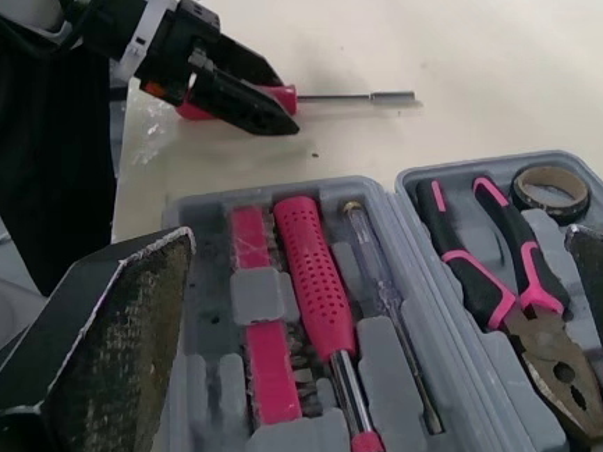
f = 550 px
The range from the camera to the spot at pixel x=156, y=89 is 35.4 cm.
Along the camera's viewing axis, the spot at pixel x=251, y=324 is 23.6 cm out.
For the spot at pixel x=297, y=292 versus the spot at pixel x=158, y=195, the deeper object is the spot at pixel x=158, y=195.
